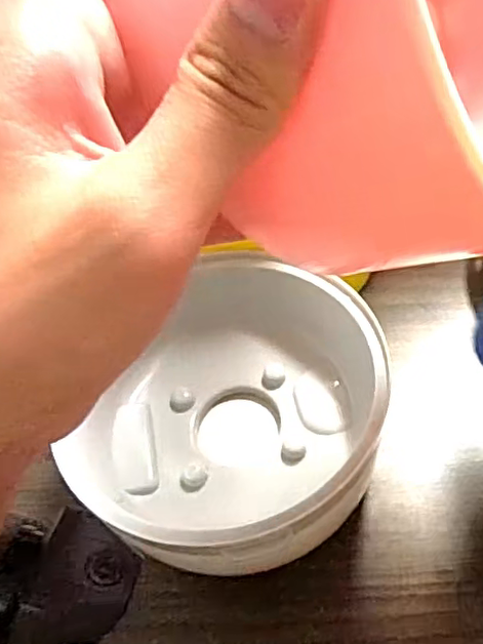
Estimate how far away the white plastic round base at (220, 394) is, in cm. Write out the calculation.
Opposite edges: (351, 287), (141, 553)
Physical size ≈ 18.9 cm
Apparent size = √((351 - 141)² + (553 - 287)²) = 339 px
Focal length ≈ 620 px
Distance from the camera = focal length · physical size / apparent size = 620 · 18.9 / 339 = 34.6 cm
